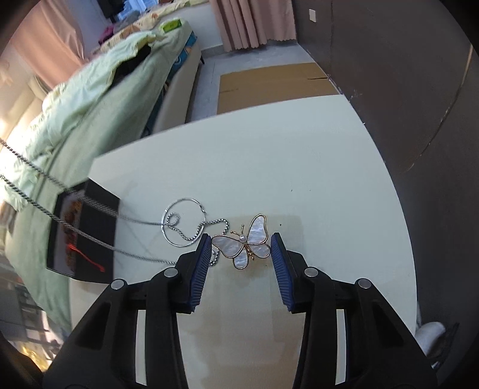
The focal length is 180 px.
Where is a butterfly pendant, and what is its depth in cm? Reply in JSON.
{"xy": [243, 249], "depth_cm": 14.5}
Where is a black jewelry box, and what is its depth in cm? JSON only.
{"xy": [89, 262], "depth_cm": 13.9}
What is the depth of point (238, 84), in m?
1.025
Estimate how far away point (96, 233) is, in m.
0.162
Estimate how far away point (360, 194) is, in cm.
14.5
